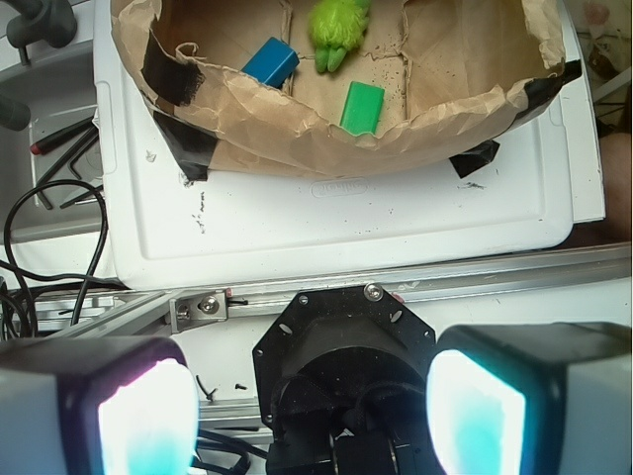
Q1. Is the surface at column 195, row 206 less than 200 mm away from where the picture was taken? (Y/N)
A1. N

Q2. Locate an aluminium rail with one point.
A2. column 474, row 282

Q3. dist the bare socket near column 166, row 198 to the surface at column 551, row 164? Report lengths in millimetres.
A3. bare socket not found

